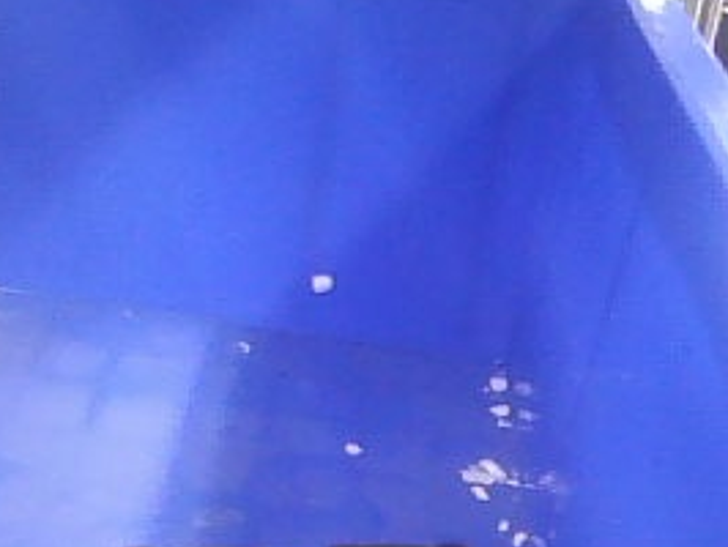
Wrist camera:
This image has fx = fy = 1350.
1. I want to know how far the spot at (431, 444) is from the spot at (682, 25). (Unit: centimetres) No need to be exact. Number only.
17
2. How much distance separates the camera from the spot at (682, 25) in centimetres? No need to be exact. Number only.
42
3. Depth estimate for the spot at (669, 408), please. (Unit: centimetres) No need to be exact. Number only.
33
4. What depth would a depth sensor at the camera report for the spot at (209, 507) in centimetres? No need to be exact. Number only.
44
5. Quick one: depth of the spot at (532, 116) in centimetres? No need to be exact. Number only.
51
